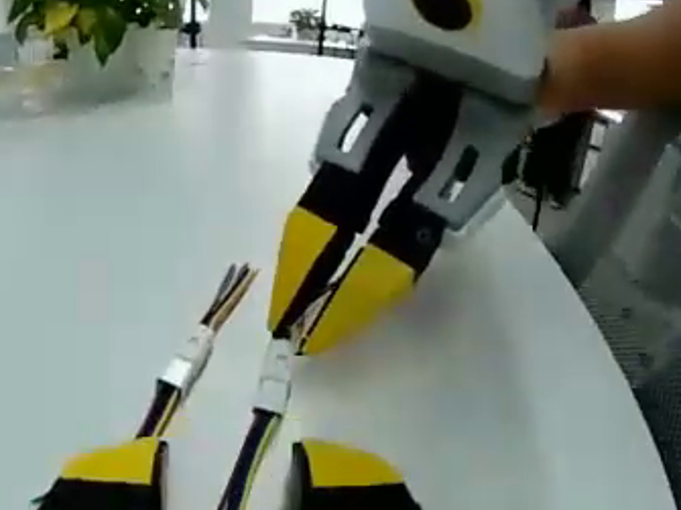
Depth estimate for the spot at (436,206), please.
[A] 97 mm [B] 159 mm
B
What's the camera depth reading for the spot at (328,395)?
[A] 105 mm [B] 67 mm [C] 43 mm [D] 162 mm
D
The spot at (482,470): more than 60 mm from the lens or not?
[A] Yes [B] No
A
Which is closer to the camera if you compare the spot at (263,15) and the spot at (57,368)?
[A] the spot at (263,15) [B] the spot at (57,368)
B
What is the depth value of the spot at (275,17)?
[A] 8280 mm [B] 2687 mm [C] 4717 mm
C
